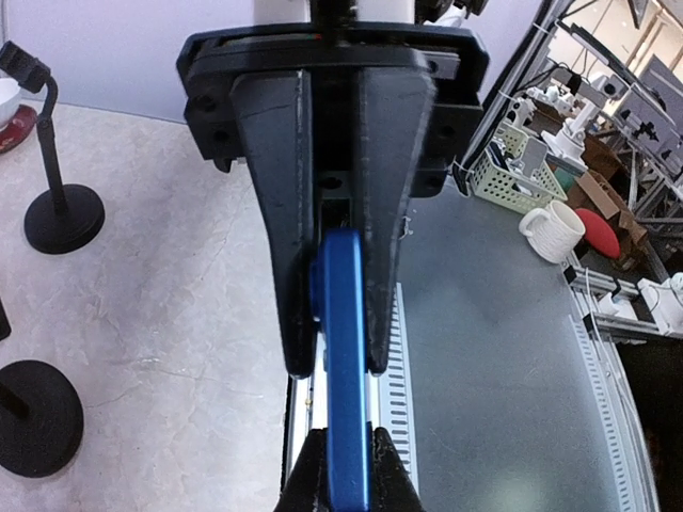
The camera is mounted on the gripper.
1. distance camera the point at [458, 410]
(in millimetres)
396 millimetres
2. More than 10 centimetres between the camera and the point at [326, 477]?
no
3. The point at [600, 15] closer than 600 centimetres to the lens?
yes
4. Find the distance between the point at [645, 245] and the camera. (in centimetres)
250.4 centimetres
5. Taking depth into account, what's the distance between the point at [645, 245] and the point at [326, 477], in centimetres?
355.9 centimetres
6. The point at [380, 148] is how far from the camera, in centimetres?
8.8 centimetres
